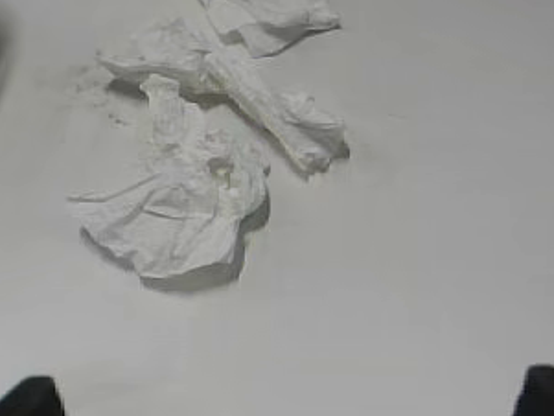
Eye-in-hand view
Prompt: Does pixel <472, 306> sit beyond the 70 centimeters mark from the camera?
Response: No

Prompt: Depth estimate for pixel <499, 76>, please. Answer in cm.
Response: 49.9 centimeters

Prompt: How far into the scene is pixel <346, 269>, counting from the camera, in cm?
Response: 41.0 centimeters

Prompt: Judging by depth only, is pixel <264, 70> nearer to the viewer than pixel <129, 308>?
Response: No

Prompt: the camera and pixel <420, 236> less than 24 centimeters apart?
Response: No

